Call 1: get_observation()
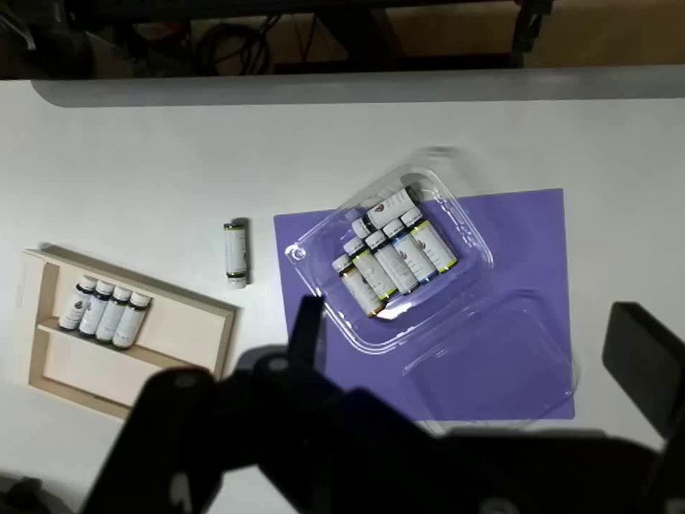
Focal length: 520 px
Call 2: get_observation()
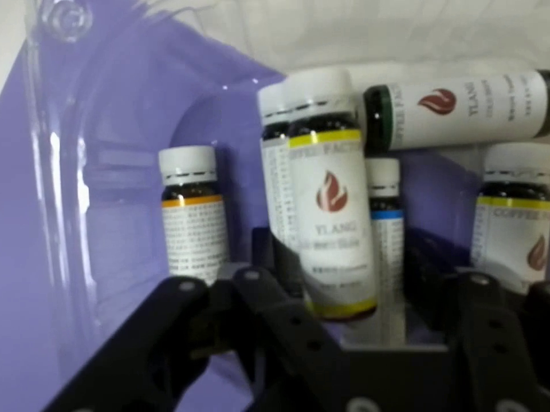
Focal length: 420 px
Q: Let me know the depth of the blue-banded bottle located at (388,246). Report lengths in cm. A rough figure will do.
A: 15 centimetres
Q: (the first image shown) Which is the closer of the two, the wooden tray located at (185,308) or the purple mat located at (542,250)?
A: the purple mat
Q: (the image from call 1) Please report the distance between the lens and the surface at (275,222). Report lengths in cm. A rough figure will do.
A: 63 centimetres
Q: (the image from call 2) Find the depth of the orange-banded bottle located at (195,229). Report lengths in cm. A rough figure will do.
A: 16 centimetres
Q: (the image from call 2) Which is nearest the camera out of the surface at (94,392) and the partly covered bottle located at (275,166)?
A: the surface at (94,392)
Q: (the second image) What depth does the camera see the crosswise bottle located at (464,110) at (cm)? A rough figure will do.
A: 15 centimetres
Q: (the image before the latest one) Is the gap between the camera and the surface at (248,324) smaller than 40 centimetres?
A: no
